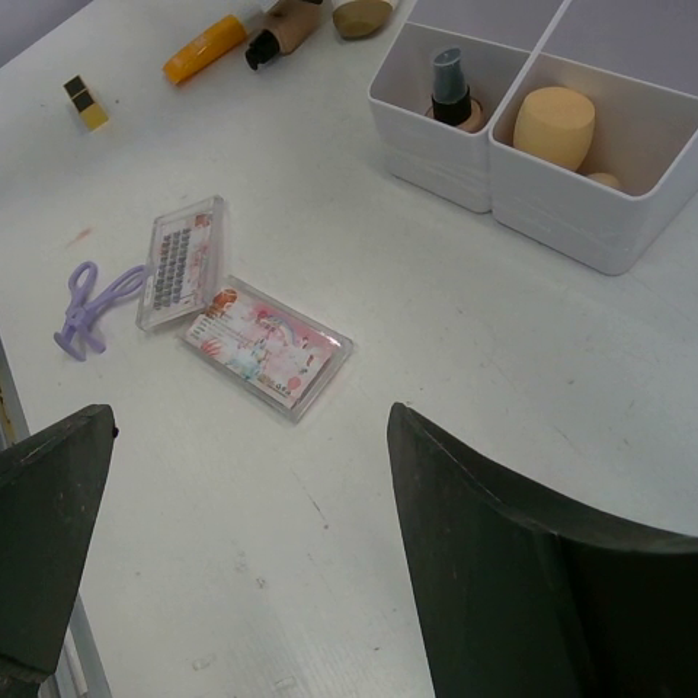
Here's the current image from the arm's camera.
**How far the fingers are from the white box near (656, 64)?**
About 33.3cm.

